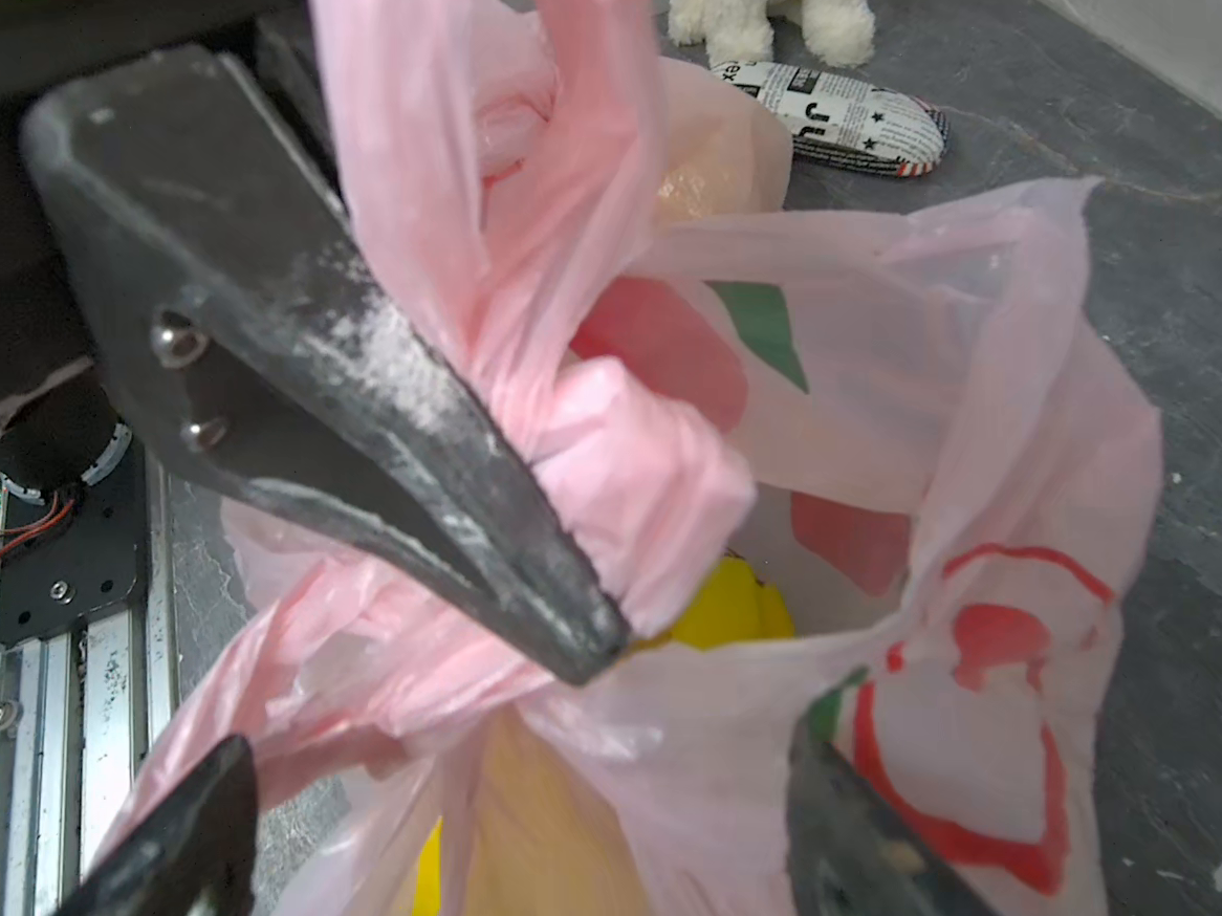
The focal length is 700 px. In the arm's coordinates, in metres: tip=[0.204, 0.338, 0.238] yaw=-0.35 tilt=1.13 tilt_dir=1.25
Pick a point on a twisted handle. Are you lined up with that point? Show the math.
Twisted handle: at (434, 8)
Spot straight below the gripper: (571, 889)
Offset right in the image ~ -0.005 m
Offset up in the image ~ 0.040 m
Image right, in the arm's axes = (cos(yaw), sin(yaw)) = (cos(-0.35), sin(-0.35)) = (0.939, -0.343)
Image up, in the arm's axes = (-sin(yaw), cos(yaw)) = (0.343, 0.939)
Move = offset right * image right + offset up * image up = -0.005 * (0.939, -0.343) + 0.040 * (0.343, 0.939) = (0.009, 0.039) m
Target = tip + move = (0.204, 0.338) + (0.009, 0.039) = (0.213, 0.377) m
Distance to move = sqrt(0.009**2 + 0.039**2) = 0.040 m
Lined up (within 0.02 m)? 0.040 >= 0.02, so no
